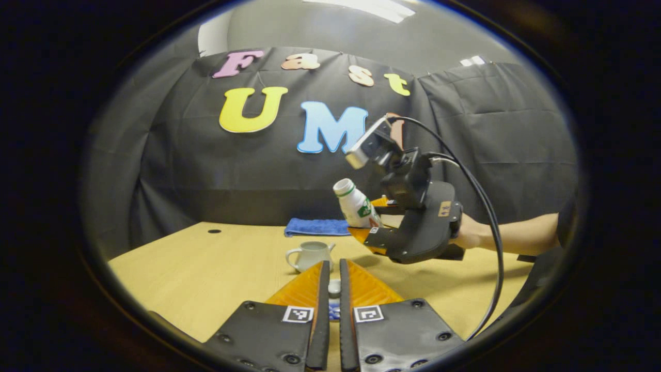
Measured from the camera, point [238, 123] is 63.6 centimetres away.
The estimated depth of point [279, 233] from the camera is 62.5 centimetres.
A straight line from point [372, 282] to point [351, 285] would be 1.5 centimetres long.
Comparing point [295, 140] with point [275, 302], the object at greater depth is point [295, 140].
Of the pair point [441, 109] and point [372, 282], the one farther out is point [441, 109].
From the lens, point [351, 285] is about 9.3 centimetres away.
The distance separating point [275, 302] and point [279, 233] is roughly 59.3 centimetres.
